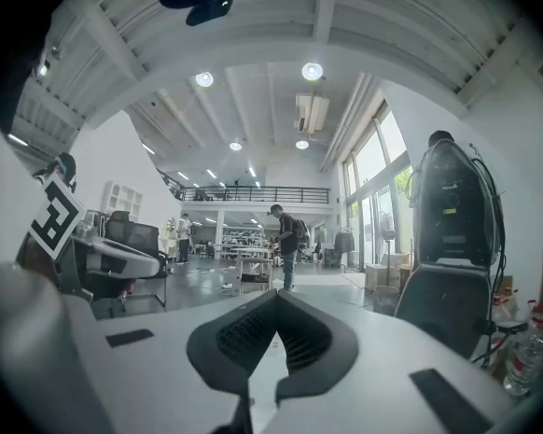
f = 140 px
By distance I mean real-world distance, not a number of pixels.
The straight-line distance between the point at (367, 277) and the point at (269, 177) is 5.6m.
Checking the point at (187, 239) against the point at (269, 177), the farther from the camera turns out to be the point at (269, 177).
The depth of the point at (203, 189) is 6.7m.
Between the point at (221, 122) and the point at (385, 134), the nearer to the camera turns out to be the point at (385, 134).
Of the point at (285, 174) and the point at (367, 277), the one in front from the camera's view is the point at (367, 277).
